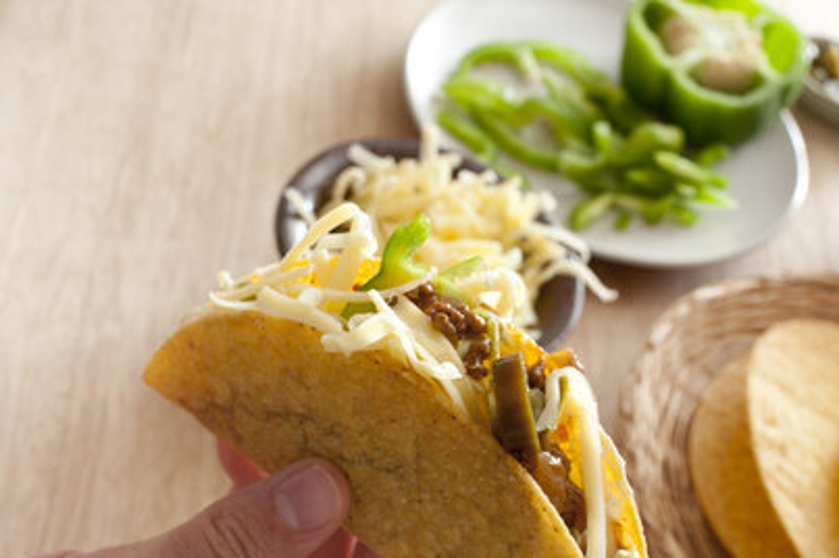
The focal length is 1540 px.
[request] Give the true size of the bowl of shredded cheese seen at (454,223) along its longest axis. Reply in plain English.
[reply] Somewhere around 4.1 inches.
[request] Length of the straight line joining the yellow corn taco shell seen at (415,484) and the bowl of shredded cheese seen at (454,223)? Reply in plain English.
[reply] roughly 5.7 inches
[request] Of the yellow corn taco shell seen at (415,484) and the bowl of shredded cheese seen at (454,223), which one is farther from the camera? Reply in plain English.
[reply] It's the bowl of shredded cheese.
